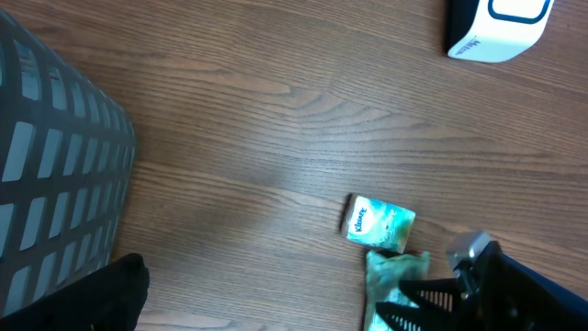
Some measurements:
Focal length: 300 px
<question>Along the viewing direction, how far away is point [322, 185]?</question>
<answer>36.4 cm.</answer>
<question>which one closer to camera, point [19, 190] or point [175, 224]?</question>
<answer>Point [19, 190].</answer>
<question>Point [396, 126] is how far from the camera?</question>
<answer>37.7 cm.</answer>
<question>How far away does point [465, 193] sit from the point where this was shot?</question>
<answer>39.1 cm.</answer>
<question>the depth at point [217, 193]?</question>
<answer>34.6 cm.</answer>
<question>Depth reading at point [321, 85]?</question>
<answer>36.3 cm.</answer>
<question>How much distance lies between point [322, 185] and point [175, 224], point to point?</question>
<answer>17.7 cm.</answer>
